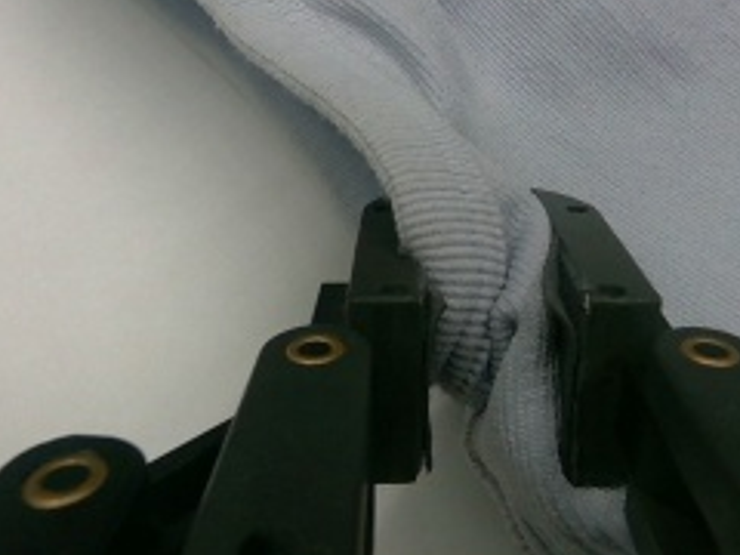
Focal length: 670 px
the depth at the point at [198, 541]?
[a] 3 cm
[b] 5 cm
b
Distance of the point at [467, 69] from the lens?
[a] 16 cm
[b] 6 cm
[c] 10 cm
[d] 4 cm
a
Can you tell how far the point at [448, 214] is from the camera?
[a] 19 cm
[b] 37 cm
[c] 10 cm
c
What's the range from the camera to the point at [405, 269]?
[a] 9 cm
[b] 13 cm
a
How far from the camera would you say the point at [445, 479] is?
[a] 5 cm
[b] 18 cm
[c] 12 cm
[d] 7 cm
c
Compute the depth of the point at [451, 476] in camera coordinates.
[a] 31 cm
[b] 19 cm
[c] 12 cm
c
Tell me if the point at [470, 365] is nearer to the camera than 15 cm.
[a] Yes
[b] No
a
